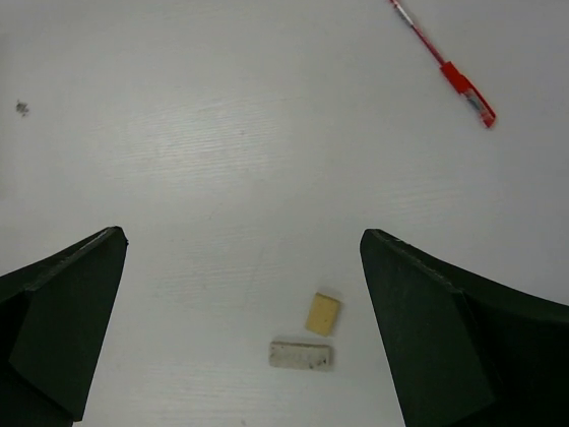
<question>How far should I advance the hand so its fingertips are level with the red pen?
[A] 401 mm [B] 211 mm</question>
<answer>[B] 211 mm</answer>
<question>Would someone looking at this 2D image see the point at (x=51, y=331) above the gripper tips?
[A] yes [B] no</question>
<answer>[B] no</answer>
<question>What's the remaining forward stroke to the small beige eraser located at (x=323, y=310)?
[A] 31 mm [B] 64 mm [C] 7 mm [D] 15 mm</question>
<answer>[B] 64 mm</answer>
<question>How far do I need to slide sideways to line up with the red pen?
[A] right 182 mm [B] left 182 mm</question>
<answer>[A] right 182 mm</answer>
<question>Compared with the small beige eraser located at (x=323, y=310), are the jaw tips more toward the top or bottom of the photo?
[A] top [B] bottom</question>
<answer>[A] top</answer>
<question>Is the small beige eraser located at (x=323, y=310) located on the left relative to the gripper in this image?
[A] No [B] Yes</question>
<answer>[A] No</answer>
